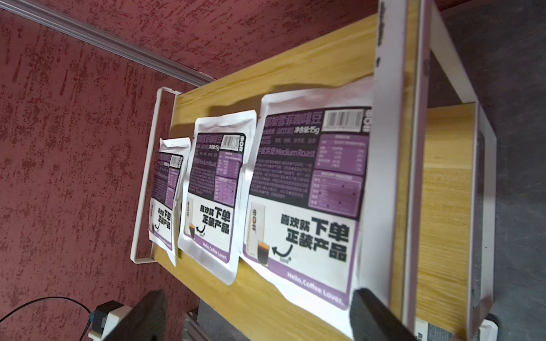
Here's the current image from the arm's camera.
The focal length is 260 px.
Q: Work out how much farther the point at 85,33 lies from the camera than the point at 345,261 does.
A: 0.480 m.
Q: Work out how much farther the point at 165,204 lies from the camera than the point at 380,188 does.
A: 0.168 m.
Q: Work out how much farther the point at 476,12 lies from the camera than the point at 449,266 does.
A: 0.147 m.
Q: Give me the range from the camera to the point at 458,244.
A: 0.254 m.
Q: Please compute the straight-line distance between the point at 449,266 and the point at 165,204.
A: 0.287 m.
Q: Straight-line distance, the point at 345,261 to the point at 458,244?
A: 0.187 m.
